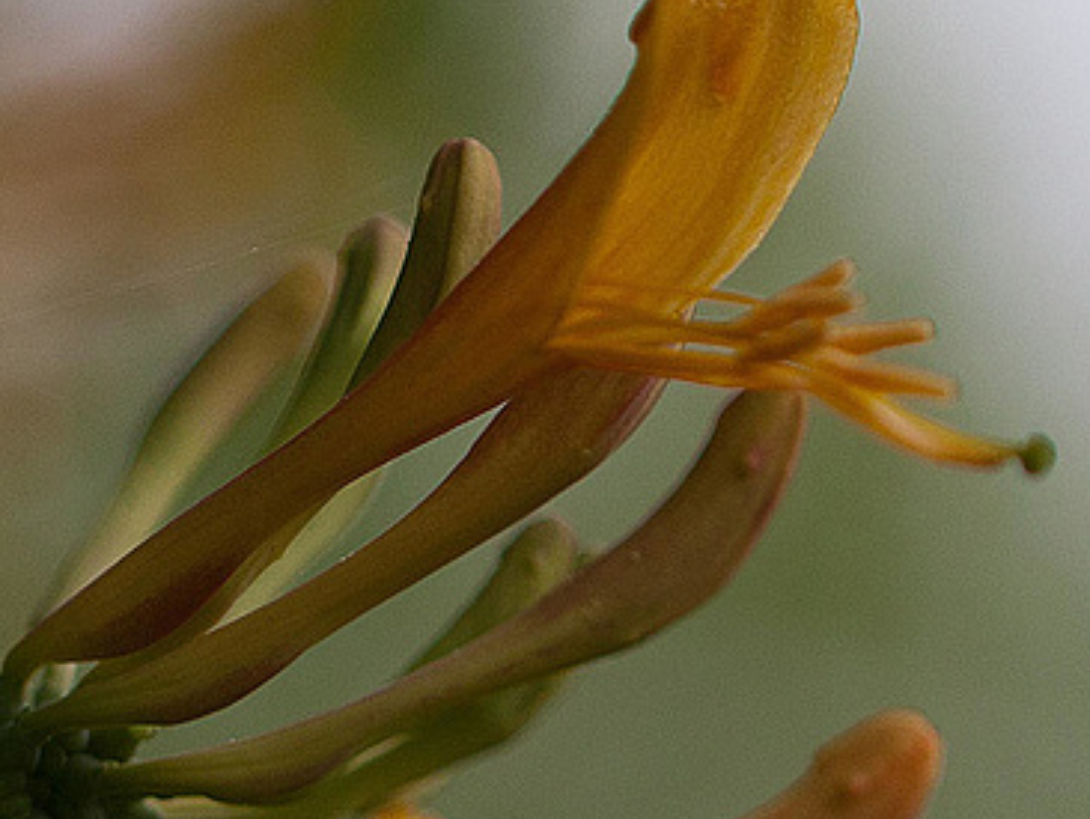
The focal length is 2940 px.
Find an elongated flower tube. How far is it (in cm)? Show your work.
Position in the image: (606, 263)
Edges: (7, 665), (856, 31)
Span in the image = sqrt((856 - 7)**2 + (665 - 31)**2) = 1060 px
Actual span ~ 3.7 cm
Depth = focal length * actual span / span in the image = 2940 * 3.7 / 1060 = 10.3 cm
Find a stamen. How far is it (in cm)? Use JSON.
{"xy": [883, 376], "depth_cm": 9.8}
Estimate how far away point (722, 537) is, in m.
0.109
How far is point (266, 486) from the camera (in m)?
0.107
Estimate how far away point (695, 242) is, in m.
0.102
